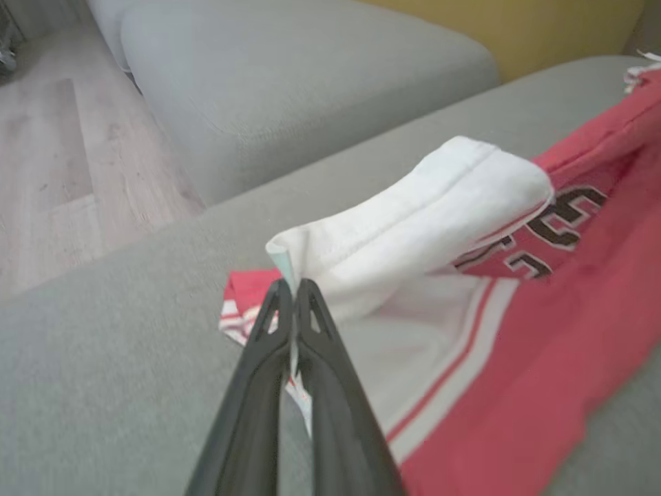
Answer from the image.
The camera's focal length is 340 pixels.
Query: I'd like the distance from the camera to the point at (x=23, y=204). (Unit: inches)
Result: Roughly 35.7 in from the viewpoint.
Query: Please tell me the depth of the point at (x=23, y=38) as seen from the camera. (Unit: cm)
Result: It's about 220.5 cm away.
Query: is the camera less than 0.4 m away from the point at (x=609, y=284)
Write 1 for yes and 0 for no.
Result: 1
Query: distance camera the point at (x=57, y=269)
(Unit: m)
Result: Around 0.727 m.
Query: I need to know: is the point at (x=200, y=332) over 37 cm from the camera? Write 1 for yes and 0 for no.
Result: 0
